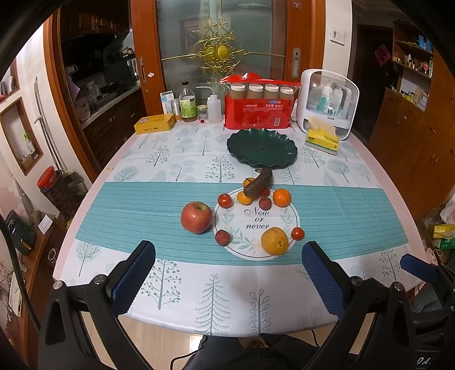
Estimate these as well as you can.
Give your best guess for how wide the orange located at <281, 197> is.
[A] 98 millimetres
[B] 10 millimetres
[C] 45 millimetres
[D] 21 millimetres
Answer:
[C]
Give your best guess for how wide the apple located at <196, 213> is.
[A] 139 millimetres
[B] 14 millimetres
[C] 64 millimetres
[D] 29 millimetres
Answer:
[C]
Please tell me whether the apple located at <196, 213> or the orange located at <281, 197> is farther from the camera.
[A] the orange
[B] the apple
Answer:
[A]
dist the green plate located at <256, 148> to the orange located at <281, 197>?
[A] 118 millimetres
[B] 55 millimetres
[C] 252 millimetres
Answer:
[C]
